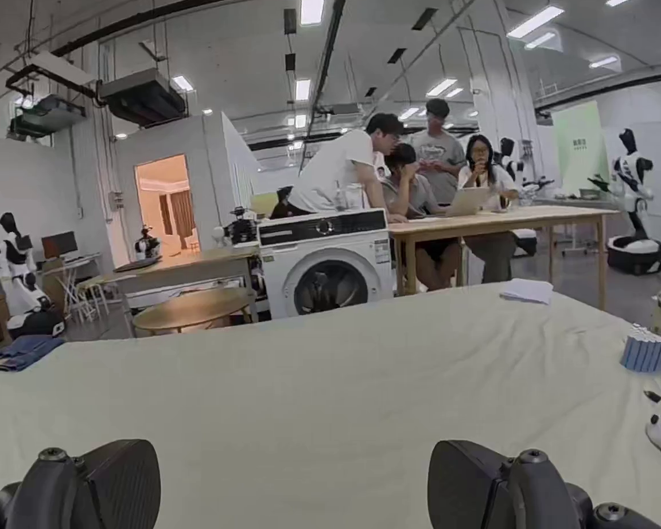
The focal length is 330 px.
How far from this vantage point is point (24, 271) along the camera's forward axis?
2543 mm

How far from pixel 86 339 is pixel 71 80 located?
3.580m

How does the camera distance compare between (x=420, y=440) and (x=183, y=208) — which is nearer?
(x=420, y=440)

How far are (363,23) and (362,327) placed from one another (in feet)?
26.431

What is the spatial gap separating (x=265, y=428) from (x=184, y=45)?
7946mm

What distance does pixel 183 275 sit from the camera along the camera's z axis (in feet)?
4.795

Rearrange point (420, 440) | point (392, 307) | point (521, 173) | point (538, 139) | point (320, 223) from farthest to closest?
point (538, 139), point (521, 173), point (320, 223), point (392, 307), point (420, 440)

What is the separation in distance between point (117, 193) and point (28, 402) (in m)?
6.293

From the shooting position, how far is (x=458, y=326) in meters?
0.755

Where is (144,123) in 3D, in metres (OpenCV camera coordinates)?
(-3.433, -2.785, 5.183)

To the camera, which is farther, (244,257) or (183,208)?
(183,208)

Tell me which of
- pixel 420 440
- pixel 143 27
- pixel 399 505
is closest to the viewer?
pixel 399 505

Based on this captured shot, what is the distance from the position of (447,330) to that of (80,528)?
2.551 feet

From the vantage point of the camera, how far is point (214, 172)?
589.5 centimetres

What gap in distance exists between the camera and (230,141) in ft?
20.894

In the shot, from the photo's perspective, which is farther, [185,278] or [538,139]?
[538,139]

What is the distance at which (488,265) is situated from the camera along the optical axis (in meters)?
2.233

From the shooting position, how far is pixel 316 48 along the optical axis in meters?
7.239

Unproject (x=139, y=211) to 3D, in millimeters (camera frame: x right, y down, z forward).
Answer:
(-3785, -1148, 5737)

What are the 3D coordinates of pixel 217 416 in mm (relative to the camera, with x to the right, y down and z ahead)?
(-189, 255, 488)

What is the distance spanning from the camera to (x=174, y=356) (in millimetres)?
757

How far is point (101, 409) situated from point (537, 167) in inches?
284.49

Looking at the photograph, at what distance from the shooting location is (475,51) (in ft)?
17.908
